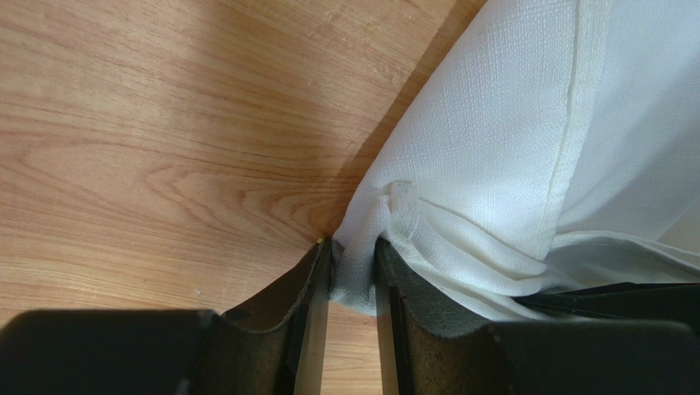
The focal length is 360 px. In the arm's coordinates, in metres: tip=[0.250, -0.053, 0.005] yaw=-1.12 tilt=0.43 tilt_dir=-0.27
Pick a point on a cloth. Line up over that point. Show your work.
Cloth: at (536, 164)
Spot straight below the gripper: (353, 244)
Gap right in the image ~ 0.078 m
Gap up in the image ~ 0.030 m
Image right, in the arm's axes = (cos(yaw), sin(yaw)) = (cos(-1.12), sin(-1.12)) = (0.436, -0.900)
Image up, in the arm's axes = (-sin(yaw), cos(yaw)) = (0.900, 0.436)
Move = gap right * image right + gap up * image up = 0.078 * (0.436, -0.900) + 0.030 * (0.900, 0.436) = (0.061, -0.057) m
New position = tip + move = (0.250, -0.053) + (0.061, -0.057) = (0.311, -0.110) m
Distance to move = sqrt(0.061**2 + (-0.057)**2) = 0.083 m
Already lined up (within 0.02 m)? 0.083 >= 0.02, so no
